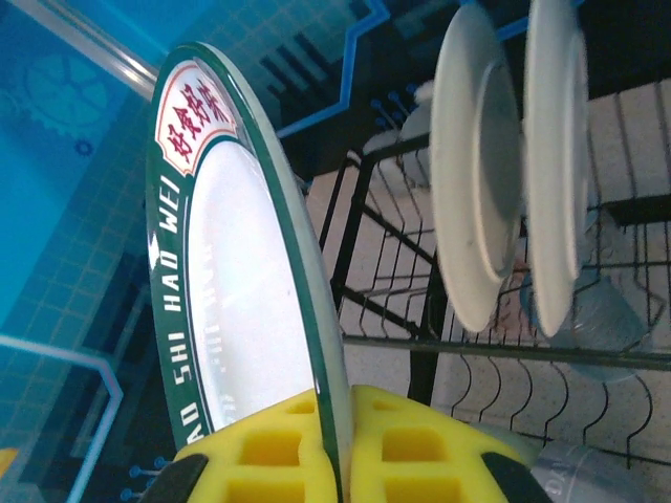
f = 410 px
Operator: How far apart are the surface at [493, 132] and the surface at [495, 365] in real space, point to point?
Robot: 33.4cm
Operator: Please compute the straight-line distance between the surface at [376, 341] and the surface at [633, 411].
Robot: 26.2cm
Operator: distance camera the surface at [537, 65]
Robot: 15.7cm
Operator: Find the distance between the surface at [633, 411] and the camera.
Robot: 38.1cm
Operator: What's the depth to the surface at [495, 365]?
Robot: 48.1cm
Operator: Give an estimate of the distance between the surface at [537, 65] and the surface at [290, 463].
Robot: 16.4cm
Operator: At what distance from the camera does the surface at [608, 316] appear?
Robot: 32.5cm
